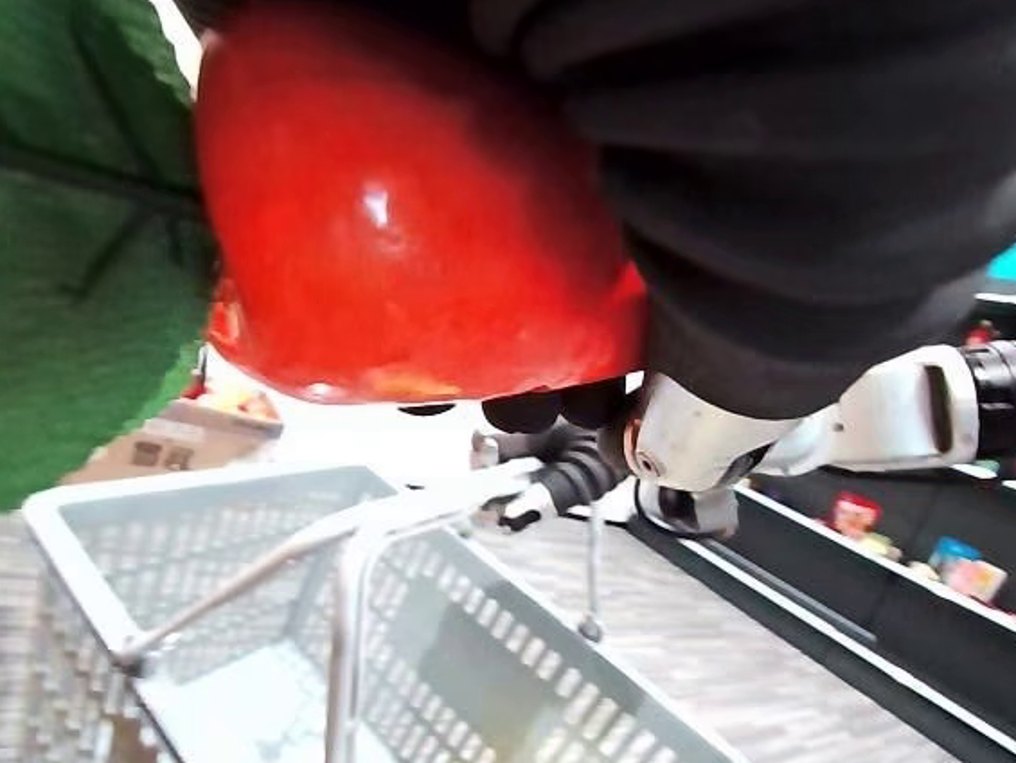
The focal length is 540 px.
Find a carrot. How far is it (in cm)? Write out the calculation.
Pixel: (416, 229)
Edges: (411, 39), (430, 402)
Span in the image = sqrt((430 - 411)**2 + (402 - 39)**2) = 363 px
True span ~ 4.8 cm
Distance from the camera = focal length * true span / span in the image = 540 * 4.8 / 363 = 7.1 cm
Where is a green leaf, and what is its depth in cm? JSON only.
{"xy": [18, 229], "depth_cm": 5.4}
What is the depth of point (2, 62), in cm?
4.9
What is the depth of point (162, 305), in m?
0.071
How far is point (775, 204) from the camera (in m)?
0.055
